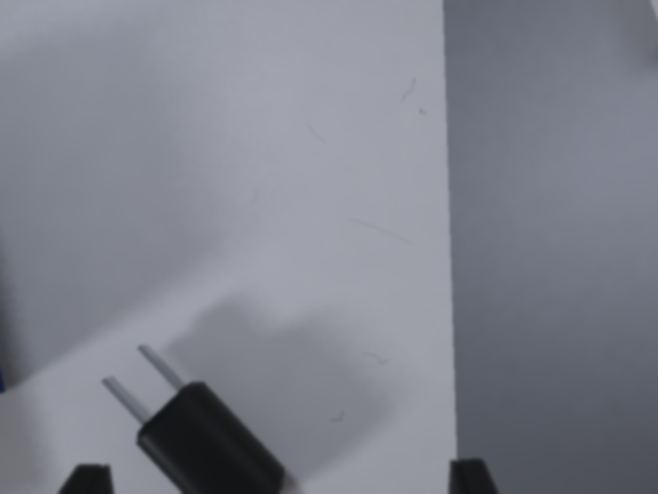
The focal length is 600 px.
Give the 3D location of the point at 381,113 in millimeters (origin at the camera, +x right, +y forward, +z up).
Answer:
(17, 187, 42)

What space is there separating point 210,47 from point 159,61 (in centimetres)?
1.6

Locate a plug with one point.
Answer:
[200,439]

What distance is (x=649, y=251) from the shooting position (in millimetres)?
185

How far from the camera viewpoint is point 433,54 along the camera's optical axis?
0.190 meters

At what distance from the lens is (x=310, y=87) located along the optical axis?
0.613ft

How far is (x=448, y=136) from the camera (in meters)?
0.187

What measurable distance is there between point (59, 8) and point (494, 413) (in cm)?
18.2

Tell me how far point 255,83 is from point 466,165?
0.071 m

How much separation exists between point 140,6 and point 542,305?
156 millimetres

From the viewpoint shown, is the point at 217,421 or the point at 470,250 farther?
the point at 470,250

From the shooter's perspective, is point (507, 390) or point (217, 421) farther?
point (507, 390)

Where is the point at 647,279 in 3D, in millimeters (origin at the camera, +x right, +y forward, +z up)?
(100, 184, -10)

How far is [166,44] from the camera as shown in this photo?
0.187m

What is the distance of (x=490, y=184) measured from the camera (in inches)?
7.32

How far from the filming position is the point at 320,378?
6.97 inches

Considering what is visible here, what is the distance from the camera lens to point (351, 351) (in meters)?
0.178

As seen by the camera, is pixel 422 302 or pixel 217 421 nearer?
pixel 217 421
